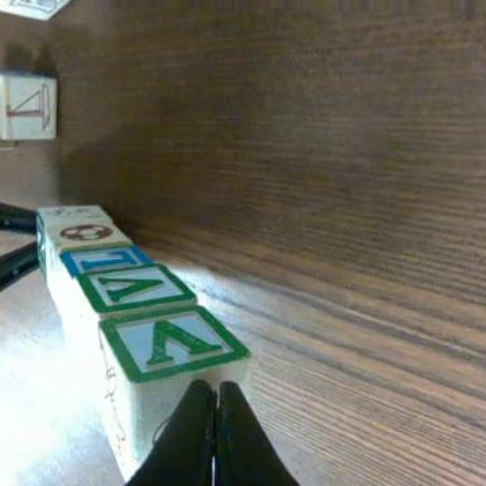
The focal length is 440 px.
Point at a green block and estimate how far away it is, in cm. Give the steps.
Location: (207, 346)
Endpoints: (114, 353), (229, 330)
Size in pixels = √((229 − 114)² + (353 − 330)²) = 117 px
Real size ≈ 3.0 cm
Depth = focal length × real size ÷ size in pixels = 440 × 3.0 ÷ 117 = 11.3 cm
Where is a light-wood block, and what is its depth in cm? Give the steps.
Location: (20, 93)
Endpoints: (16, 72), (16, 139)
Size in pixels = 139 − 72 = 67 px
Real size ≈ 3.2 cm
Depth = focal length × real size ÷ size in pixels = 440 × 3.2 ÷ 67 = 21.0 cm
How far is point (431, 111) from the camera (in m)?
0.119
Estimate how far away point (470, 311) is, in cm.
12.2
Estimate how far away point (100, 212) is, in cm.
21.3
